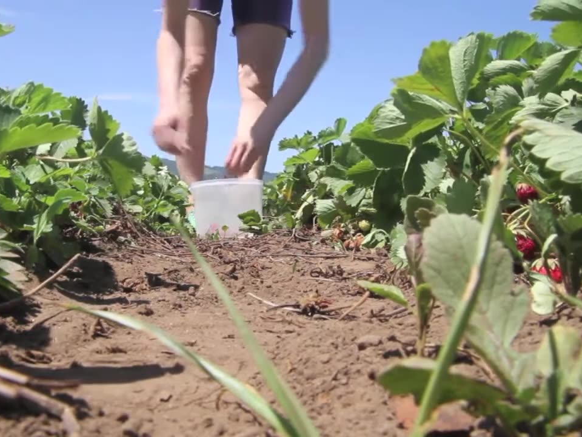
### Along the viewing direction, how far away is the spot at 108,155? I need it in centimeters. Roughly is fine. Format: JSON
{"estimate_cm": 121}

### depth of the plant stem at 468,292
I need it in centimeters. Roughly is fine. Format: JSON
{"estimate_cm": 77}

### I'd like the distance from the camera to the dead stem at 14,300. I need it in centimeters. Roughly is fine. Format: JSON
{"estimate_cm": 100}

